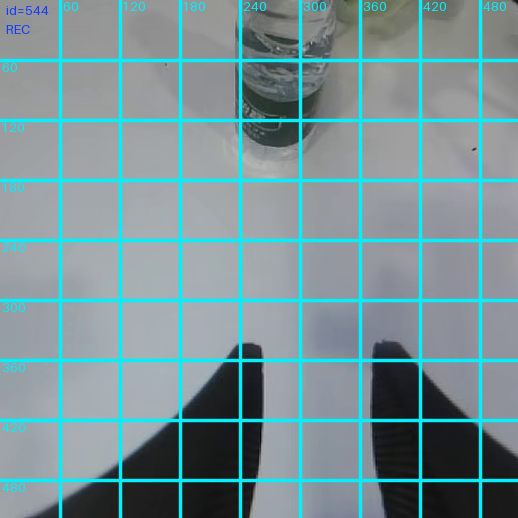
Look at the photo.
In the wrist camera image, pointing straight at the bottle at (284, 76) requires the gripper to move up.
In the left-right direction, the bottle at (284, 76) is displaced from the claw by 2 centimetres to the left.
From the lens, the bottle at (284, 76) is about 31 centimetres away.
